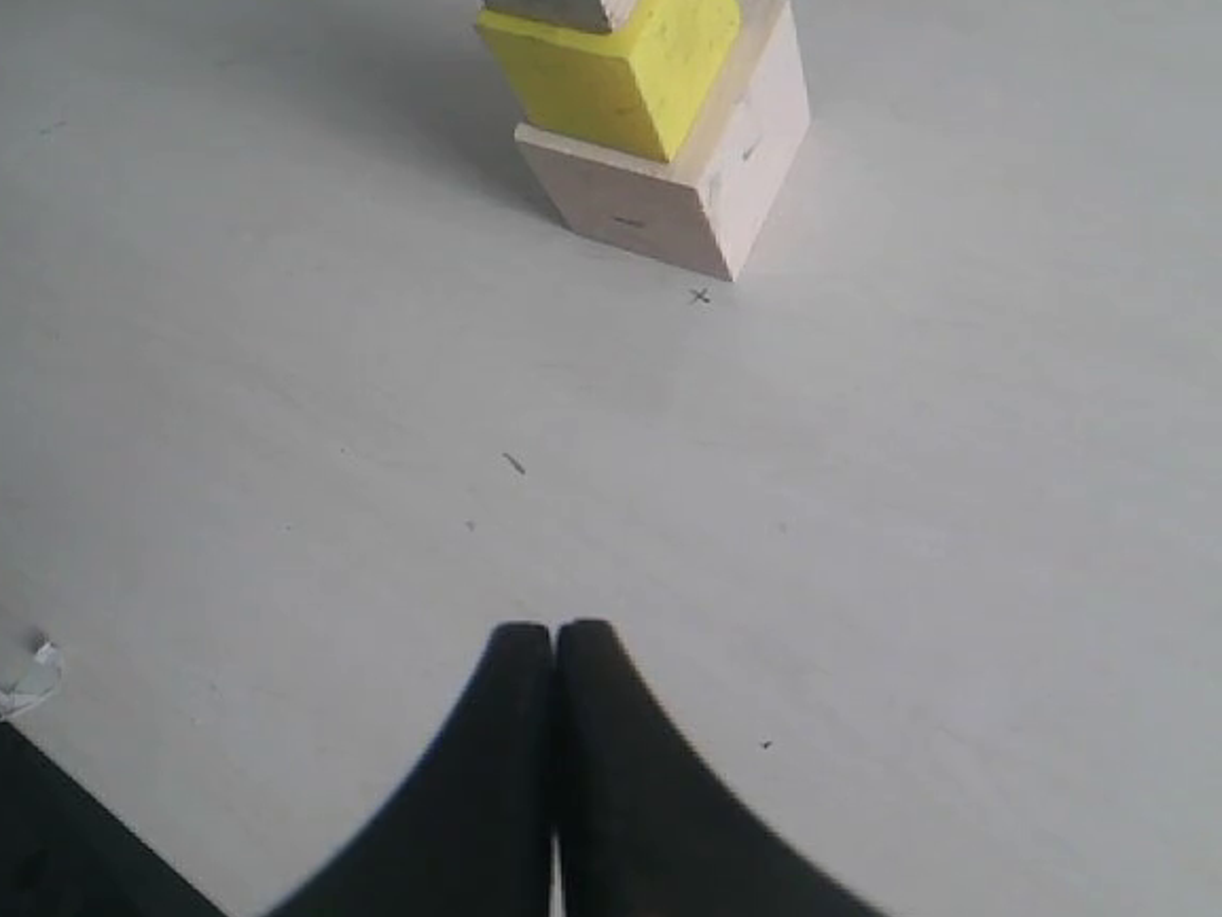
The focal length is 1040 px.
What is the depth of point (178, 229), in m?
0.567
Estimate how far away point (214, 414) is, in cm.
51.8
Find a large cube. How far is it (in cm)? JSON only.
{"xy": [706, 166], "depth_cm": 37.1}
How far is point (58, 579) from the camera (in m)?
0.520
